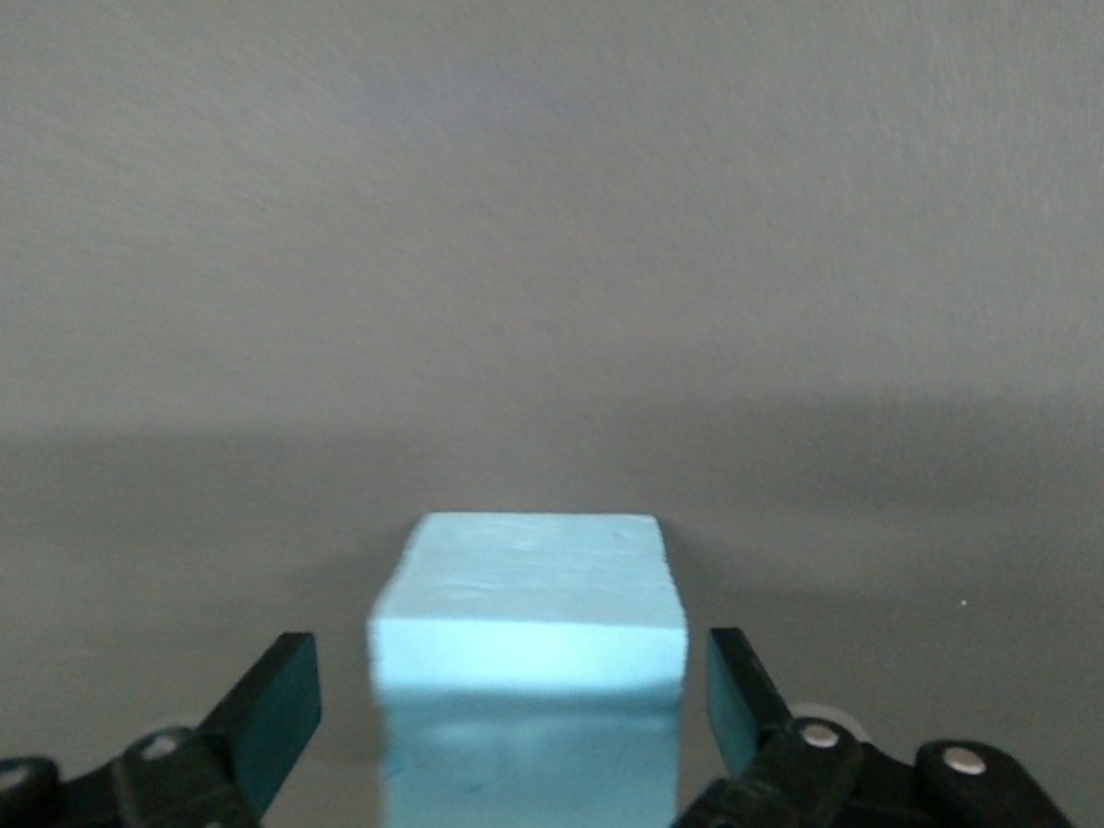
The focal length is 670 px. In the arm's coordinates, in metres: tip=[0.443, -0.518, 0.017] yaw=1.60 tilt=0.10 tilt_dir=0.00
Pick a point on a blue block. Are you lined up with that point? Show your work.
Blue block: pixel (526, 664)
Where the gripper would land: (515, 674)
Offset right in the picture: about 0.005 m
Offset up in the picture: about 0.018 m
Picture right, in the arm's axes = (cos(yaw), sin(yaw)) = (cos(1.60), sin(1.60)) = (-0.029, 1.000)
Picture up, in the arm's axes = (-sin(yaw), cos(yaw)) = (-1.000, -0.029)
Move = offset right * picture right + offset up * picture up = 0.005 * (-0.029, 1.000) + 0.018 * (-1.000, -0.029) = (-0.018, 0.004) m
Goal = tip + move = (0.443, -0.518) + (-0.018, 0.004) = (0.425, -0.514) m
Length of the move = sqrt((-0.018)^2 + 0.004^2) = 0.018 m
Lined up (within 0.02 m)? 0.018 < 0.02, so yes
